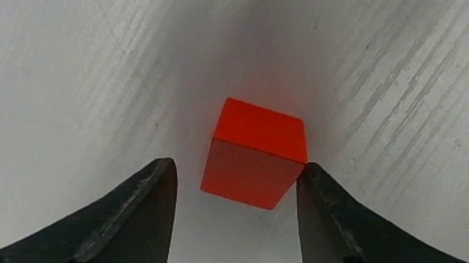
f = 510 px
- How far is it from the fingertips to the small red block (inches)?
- approximately 0.6 inches
